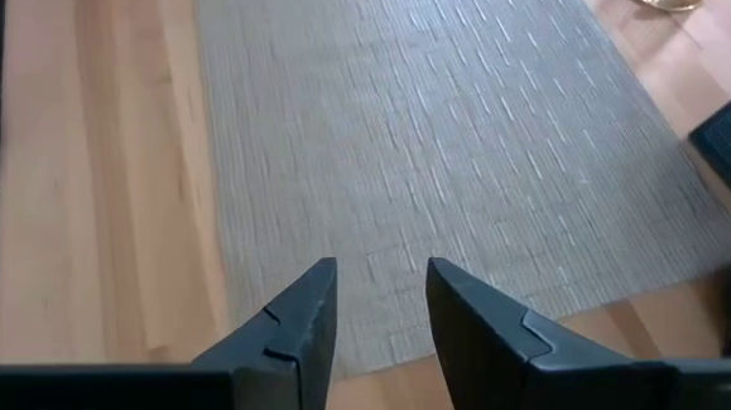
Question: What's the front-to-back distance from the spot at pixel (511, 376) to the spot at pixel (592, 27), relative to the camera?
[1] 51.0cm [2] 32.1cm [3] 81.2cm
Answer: 2

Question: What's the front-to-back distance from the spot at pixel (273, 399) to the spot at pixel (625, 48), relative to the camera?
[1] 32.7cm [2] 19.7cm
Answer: 1

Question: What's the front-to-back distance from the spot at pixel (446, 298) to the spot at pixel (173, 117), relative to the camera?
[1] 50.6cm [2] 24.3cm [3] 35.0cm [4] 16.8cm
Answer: 2

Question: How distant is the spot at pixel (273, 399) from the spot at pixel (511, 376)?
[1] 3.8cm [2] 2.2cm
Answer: 1

